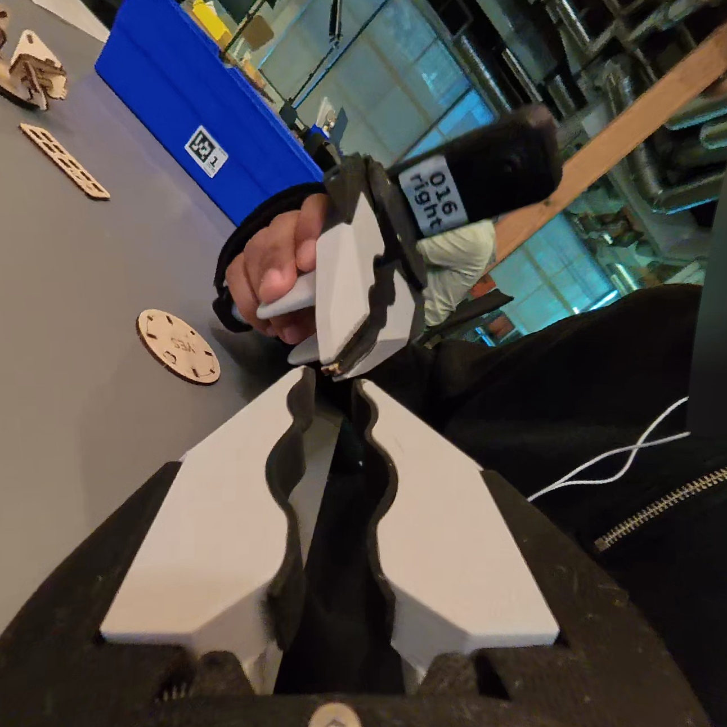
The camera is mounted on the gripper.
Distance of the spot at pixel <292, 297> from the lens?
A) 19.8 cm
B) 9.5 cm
A)

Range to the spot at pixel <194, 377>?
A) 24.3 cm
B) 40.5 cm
A)

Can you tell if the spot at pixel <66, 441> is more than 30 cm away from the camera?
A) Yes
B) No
B)

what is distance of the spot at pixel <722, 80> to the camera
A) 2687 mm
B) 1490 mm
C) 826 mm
A)

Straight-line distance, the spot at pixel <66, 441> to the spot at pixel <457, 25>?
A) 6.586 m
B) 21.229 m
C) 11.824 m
A)

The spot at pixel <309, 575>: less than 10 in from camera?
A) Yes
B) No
A)

